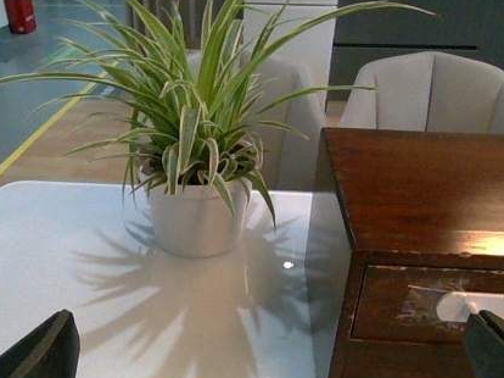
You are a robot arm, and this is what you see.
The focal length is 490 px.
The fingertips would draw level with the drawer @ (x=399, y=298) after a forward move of 22.9 cm.
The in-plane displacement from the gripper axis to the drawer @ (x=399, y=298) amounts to 13.3 cm to the right and 17.7 cm down.
